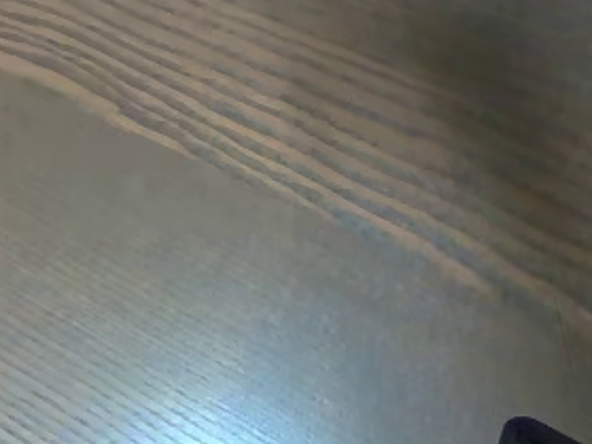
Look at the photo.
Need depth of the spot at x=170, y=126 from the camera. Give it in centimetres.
35.1 centimetres.
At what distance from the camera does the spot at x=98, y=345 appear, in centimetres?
33.9 centimetres.
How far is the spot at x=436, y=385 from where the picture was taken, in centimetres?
33.6 centimetres.
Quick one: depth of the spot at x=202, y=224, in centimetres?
34.5 centimetres.
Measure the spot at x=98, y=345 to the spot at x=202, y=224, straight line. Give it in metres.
0.081 metres.
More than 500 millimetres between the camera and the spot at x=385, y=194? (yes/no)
No.
